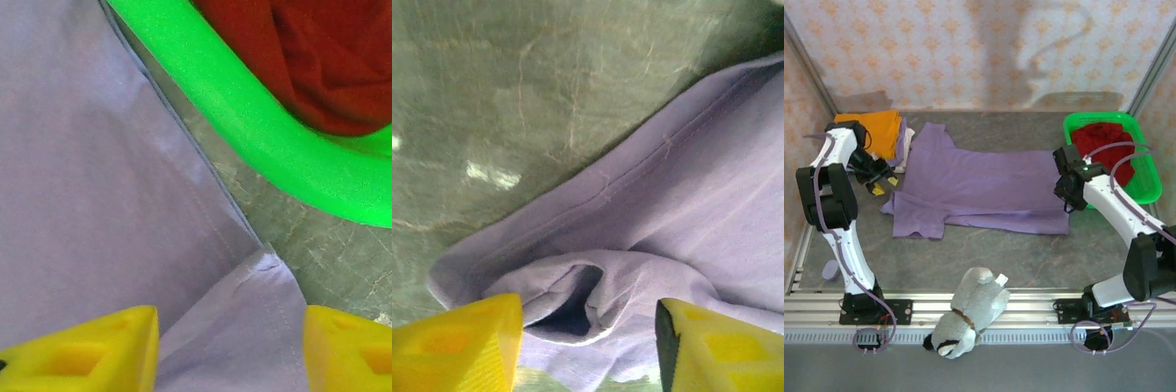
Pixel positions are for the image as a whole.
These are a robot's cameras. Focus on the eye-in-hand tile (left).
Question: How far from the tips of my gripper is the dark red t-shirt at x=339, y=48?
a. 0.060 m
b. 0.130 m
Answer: b. 0.130 m

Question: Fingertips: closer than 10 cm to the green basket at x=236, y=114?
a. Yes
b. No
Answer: a. Yes

